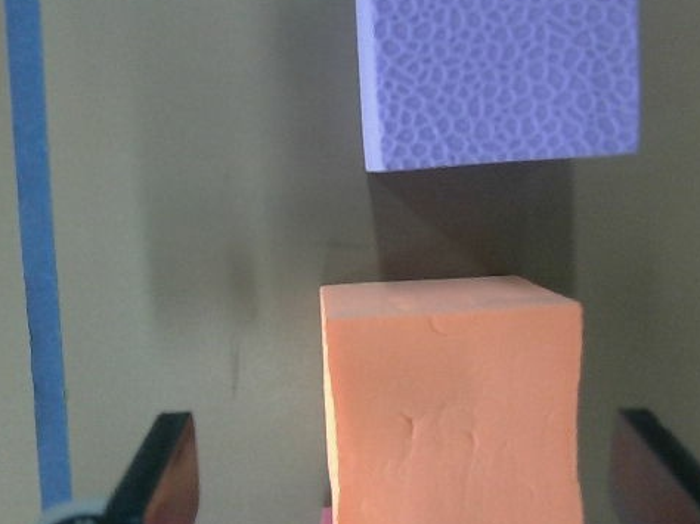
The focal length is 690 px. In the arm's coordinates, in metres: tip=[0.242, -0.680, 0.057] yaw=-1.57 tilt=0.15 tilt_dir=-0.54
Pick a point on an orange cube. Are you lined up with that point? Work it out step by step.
Orange cube: pixel (454, 416)
Where the gripper would land: (402, 426)
Offset right in the picture ~ 0.010 m
Offset up in the picture ~ 0.004 m
Picture right, in the arm's axes = (cos(yaw), sin(yaw)) = (cos(-1.57), sin(-1.57)) = (0.001, -1.000)
Picture up, in the arm's axes = (-sin(yaw), cos(yaw)) = (1.000, 0.001)
Move = offset right * picture right + offset up * picture up = 0.010 * (0.001, -1.000) + 0.004 * (1.000, 0.001) = (0.004, -0.010) m
New position = tip + move = (0.242, -0.680) + (0.004, -0.010) = (0.246, -0.690) m
Length of the move = sqrt(0.004**2 + (-0.010)**2) = 0.011 m
Lined up (within 0.02 m)? 0.011 < 0.02, so yes
